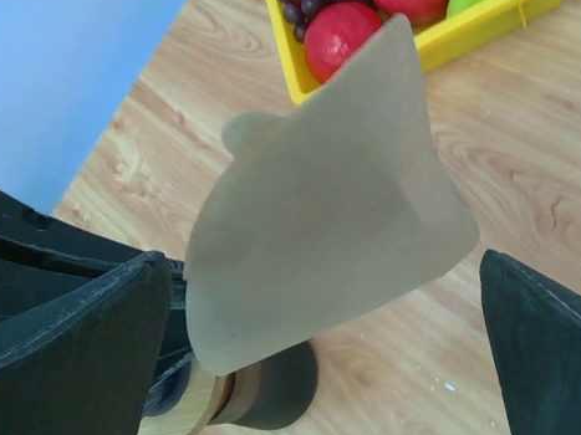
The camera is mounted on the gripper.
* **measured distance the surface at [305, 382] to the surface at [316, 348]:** 3 centimeters.
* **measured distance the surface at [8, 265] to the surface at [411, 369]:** 34 centimeters.
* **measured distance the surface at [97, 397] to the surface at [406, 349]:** 35 centimeters.
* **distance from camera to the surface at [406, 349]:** 42 centimeters.
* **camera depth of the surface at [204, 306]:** 17 centimeters.
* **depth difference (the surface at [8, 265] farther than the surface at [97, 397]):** 4 centimeters.
